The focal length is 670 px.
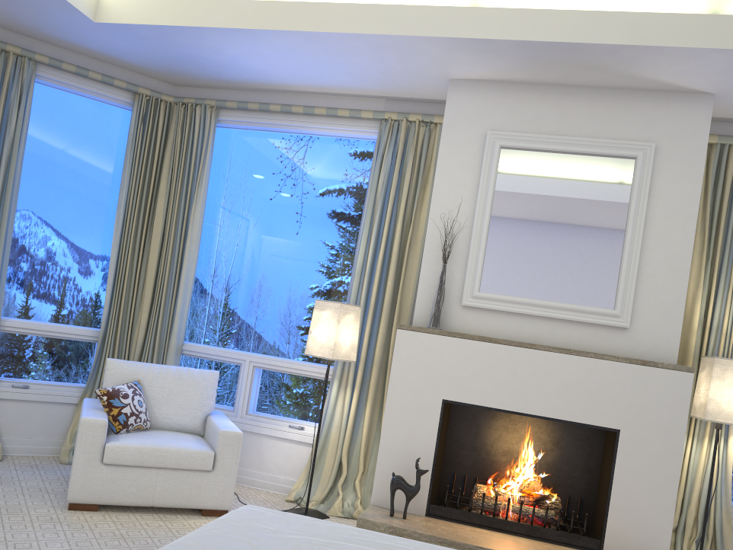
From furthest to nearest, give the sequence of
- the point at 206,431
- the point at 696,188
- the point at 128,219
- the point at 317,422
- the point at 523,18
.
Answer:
the point at 128,219, the point at 317,422, the point at 206,431, the point at 696,188, the point at 523,18

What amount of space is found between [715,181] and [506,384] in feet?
5.28

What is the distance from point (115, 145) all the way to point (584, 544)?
3666 millimetres

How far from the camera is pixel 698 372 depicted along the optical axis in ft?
11.8

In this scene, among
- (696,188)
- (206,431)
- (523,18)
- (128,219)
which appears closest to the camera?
(523,18)

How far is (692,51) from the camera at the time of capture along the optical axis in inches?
120

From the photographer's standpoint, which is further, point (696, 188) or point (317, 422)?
point (317, 422)

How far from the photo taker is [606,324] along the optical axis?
3.39 m

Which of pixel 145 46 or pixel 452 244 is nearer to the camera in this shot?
pixel 452 244

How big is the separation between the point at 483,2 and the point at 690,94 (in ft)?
3.75

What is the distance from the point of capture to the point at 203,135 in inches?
174

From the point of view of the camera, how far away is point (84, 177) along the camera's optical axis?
4.34 m

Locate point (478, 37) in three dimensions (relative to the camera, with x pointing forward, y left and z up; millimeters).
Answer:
(3233, -525, 1106)

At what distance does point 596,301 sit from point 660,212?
0.55 m

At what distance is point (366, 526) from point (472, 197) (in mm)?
1780

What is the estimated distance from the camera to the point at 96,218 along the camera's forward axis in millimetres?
4377

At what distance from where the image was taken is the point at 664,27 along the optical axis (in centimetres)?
305

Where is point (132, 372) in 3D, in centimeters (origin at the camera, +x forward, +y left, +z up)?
(371, 130, -54)

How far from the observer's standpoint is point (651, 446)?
321cm

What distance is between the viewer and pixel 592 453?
3.69m

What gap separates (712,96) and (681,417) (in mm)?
1601

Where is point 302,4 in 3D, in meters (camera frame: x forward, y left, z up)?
(3.46, 0.32, 1.35)
